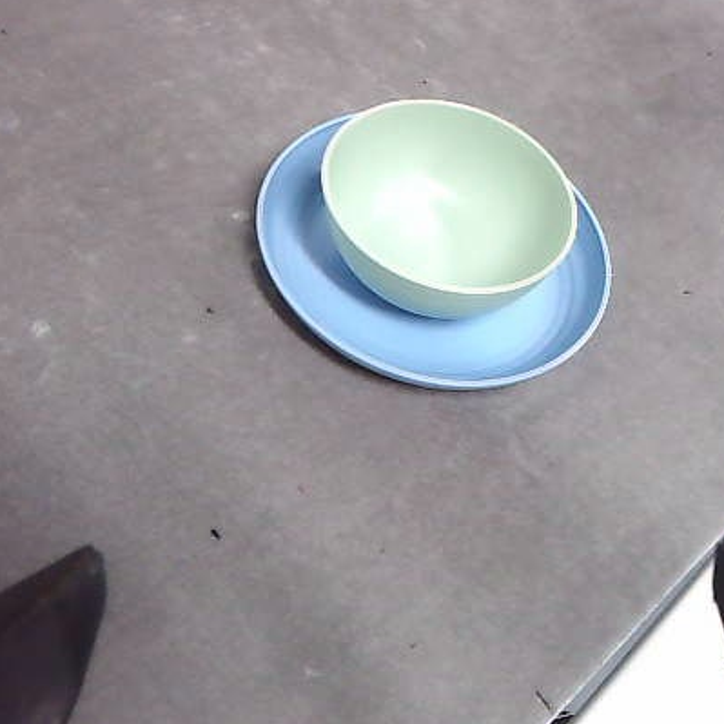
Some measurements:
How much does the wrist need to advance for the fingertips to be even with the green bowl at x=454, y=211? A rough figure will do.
38 centimetres.
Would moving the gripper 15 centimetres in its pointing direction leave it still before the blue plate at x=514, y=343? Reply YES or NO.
YES.
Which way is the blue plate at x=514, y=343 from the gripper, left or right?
Right.
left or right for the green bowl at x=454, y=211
Right.
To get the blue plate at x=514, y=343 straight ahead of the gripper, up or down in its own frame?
Down.
